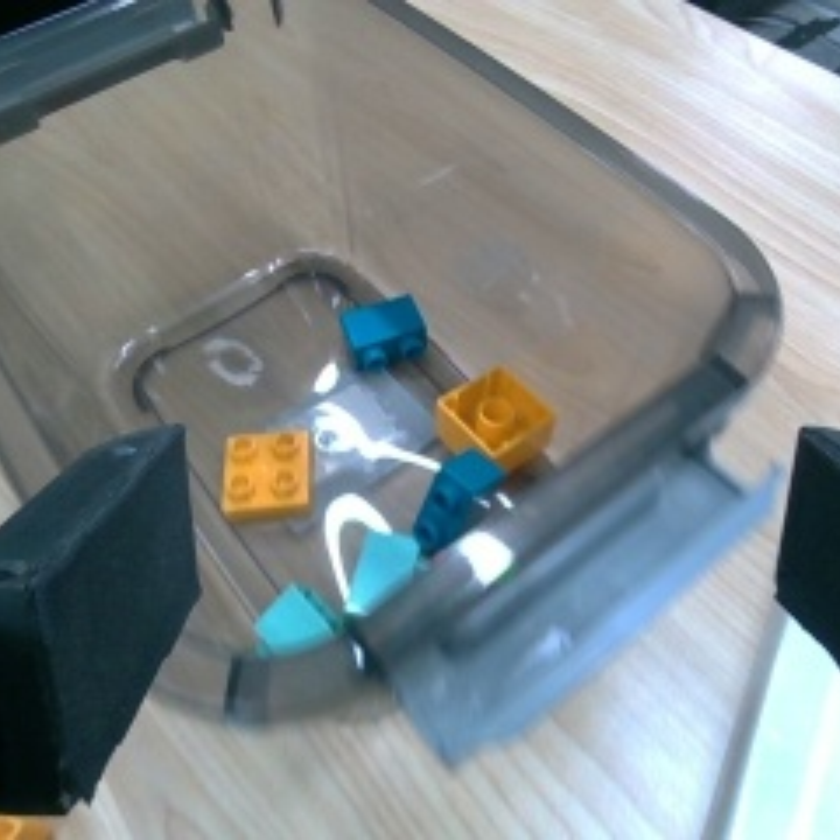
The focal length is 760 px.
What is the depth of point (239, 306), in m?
0.344
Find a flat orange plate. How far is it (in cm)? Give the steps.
Pixel: (267, 474)
Edge pixels: (222, 477), (313, 477)
Span in the image = 313 - 222 = 91 px
Physical span ≈ 3.3 cm
Depth = focal length × physical span / span in the image = 760 × 3.3 / 91 = 27.6 cm
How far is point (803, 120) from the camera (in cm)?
39.7
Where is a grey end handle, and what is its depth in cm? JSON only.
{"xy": [596, 593], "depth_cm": 14.9}
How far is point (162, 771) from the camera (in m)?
0.240
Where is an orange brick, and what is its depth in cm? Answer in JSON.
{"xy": [495, 418], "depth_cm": 28.9}
